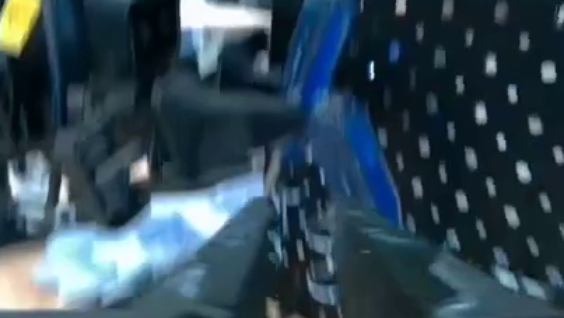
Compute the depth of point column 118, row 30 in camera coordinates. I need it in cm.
approximately 25.4 cm

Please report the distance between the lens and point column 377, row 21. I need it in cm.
approximately 28.6 cm

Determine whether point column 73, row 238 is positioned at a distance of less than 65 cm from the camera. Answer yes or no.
yes

